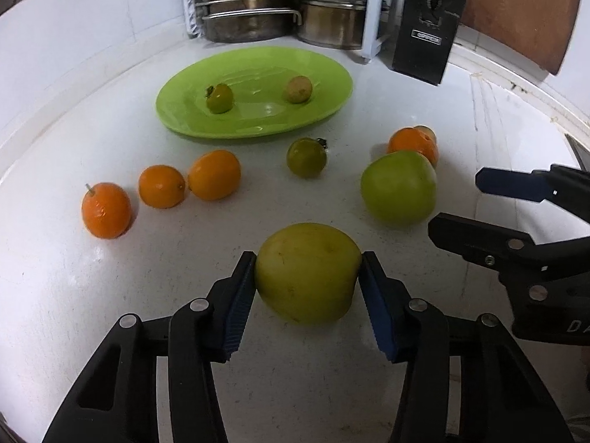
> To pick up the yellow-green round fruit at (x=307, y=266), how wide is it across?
4.2 centimeters.
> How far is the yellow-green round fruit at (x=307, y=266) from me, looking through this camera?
9.4 centimeters.
